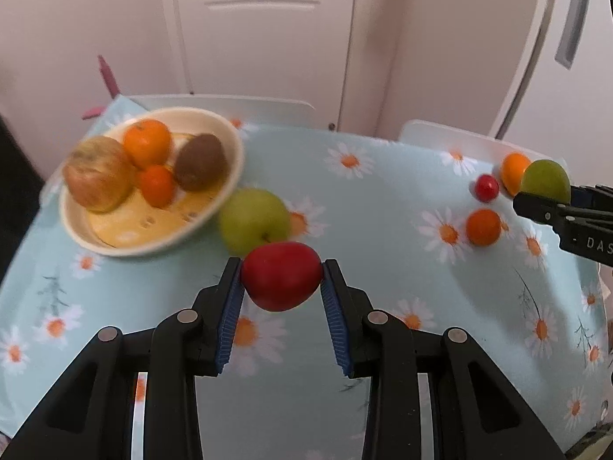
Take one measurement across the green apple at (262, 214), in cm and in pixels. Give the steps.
True size: about 5.0 cm
Endpoints: (220, 230), (285, 206)
Apparent size = sqrt((285 - 220)^2 + (230 - 206)^2) = 69 px
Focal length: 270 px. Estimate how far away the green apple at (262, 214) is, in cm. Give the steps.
Depth = focal length * true size / apparent size = 270 * 5.0 / 69 = 19.6 cm
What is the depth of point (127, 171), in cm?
22.3
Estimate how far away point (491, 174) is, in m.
0.280
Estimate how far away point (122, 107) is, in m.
0.302
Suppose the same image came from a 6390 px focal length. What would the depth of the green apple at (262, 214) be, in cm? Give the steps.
Depth = focal length * true size / apparent size = 6390 * 5.0 / 69 = 463.0 cm
